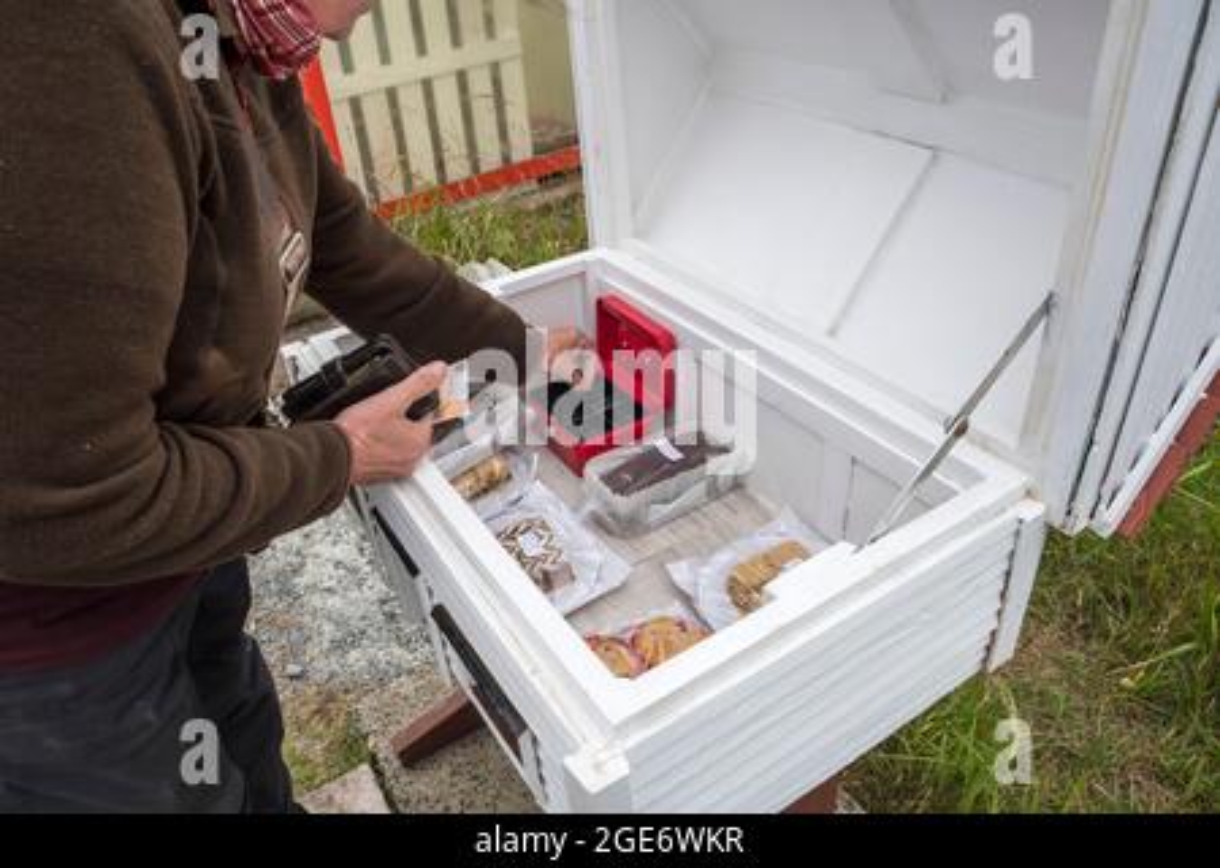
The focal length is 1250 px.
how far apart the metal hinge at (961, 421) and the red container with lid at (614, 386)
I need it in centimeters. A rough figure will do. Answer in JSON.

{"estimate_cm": 63}

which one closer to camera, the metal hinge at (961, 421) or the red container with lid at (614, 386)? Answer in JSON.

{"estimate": "metal hinge"}

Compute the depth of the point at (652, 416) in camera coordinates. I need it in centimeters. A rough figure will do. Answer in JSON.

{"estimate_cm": 190}

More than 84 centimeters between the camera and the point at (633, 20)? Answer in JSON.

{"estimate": true}

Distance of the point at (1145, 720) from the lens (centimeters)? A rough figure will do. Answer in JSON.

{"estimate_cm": 208}

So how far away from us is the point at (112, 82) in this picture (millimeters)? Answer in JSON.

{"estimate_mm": 1072}

